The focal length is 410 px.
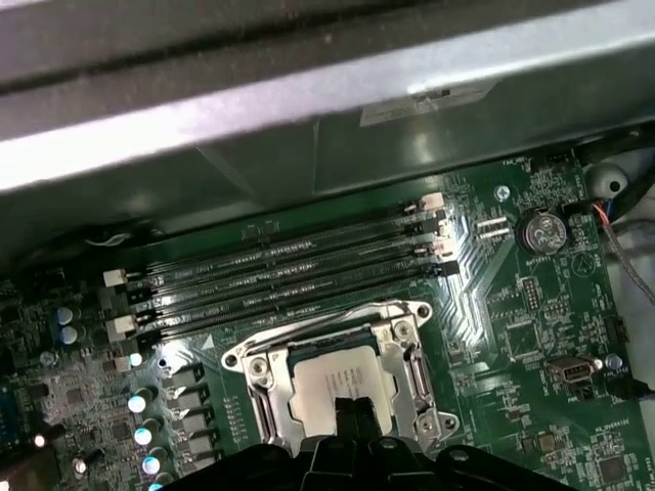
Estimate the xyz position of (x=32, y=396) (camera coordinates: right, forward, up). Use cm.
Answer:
(-13.7, 18.6, -6.8)

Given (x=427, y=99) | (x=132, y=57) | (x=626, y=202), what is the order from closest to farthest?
(x=132, y=57) < (x=427, y=99) < (x=626, y=202)

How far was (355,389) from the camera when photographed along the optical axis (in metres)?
0.185

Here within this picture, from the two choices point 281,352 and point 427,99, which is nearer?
point 427,99

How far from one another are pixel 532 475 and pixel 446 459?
0.78 inches

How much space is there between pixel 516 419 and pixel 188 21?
0.215 metres

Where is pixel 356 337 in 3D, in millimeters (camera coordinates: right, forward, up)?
(13, 188, -40)

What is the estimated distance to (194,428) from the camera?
7.18 inches

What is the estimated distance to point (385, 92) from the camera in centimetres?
4.7

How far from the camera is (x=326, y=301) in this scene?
19.1 centimetres

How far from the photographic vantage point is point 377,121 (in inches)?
3.82

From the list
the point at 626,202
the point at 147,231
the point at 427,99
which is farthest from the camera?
the point at 626,202

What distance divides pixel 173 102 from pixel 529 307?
0.197 metres

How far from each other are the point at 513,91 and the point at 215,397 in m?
0.172

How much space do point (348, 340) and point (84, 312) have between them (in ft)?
0.407

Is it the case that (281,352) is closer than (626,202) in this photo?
Yes

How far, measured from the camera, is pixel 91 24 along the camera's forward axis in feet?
0.141

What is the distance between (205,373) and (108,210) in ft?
0.301

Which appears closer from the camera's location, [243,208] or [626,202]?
[243,208]

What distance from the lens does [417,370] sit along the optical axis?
188 millimetres

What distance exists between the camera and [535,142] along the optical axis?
18.8 centimetres

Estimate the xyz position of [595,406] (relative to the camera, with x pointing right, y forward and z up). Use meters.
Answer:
(0.132, 0.198, -0.077)

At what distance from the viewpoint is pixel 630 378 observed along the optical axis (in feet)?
0.638
